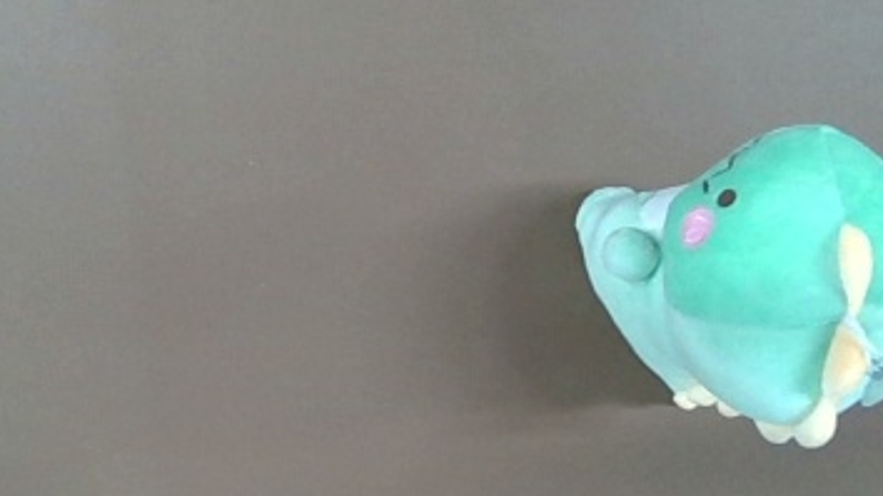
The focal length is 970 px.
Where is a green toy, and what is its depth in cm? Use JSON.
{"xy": [769, 282], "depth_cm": 38.0}
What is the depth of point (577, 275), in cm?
55.5
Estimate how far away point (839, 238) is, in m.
0.370
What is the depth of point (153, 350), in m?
0.566
